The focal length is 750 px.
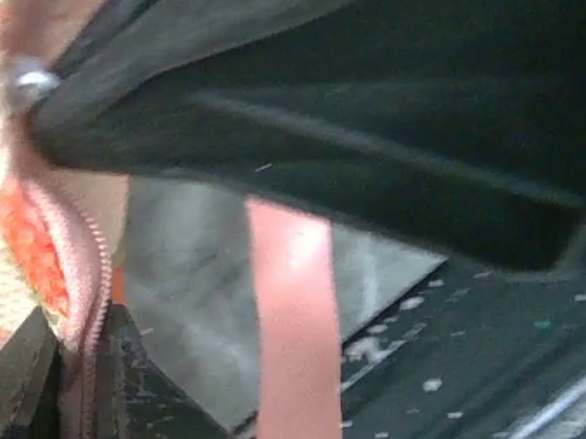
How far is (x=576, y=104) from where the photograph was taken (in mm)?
87

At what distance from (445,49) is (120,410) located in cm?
5.5

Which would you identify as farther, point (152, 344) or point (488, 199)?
point (152, 344)

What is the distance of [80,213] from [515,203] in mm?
62

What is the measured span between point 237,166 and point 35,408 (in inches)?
1.84

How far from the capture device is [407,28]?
8.5 centimetres

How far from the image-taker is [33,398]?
0.089 metres

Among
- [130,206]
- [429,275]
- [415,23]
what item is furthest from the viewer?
[429,275]

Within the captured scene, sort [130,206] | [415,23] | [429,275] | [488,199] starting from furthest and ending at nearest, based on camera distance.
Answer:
[429,275], [130,206], [488,199], [415,23]

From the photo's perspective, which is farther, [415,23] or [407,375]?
[407,375]

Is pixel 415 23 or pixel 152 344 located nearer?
pixel 415 23

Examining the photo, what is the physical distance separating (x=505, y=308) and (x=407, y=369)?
39mm

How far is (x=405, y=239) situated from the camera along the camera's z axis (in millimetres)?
109

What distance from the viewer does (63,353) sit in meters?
0.111

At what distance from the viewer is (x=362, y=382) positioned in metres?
0.267

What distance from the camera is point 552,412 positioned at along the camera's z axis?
280 mm

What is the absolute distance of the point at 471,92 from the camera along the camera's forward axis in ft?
0.296

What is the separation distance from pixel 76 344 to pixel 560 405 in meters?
0.211

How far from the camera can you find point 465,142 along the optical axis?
9.1cm

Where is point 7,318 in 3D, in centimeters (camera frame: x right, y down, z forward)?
(-6.5, 2.3, 16.3)

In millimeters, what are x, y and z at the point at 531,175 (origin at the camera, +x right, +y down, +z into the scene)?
(25, -5, 89)

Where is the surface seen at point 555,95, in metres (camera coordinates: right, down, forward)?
(0.027, -0.013, 0.088)
